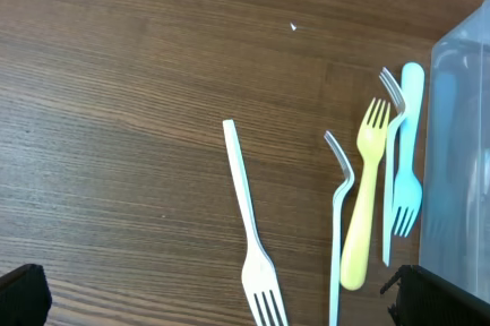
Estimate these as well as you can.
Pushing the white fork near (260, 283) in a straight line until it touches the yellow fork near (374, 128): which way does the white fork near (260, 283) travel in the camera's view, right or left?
right
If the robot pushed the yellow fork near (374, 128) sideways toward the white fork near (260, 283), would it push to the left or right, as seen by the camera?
left
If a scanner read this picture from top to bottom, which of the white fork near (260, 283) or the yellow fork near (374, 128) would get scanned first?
the yellow fork
